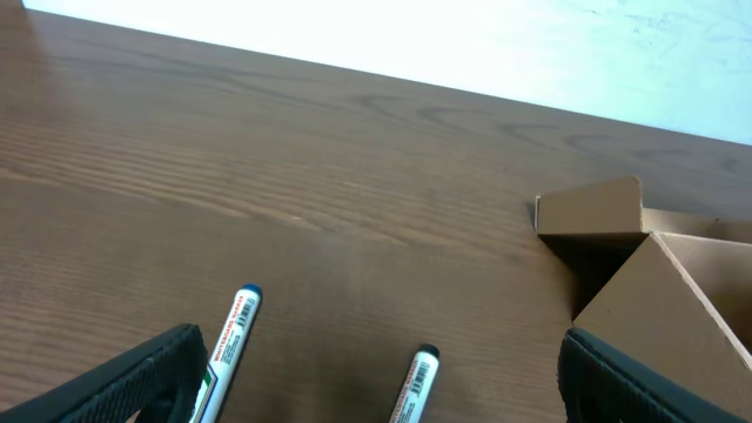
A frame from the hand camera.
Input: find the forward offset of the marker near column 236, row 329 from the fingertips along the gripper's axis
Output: Approx. 10.4cm.
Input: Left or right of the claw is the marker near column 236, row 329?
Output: Left.
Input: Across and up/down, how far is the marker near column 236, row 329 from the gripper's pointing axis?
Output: 8.5cm left, 9.2cm down.
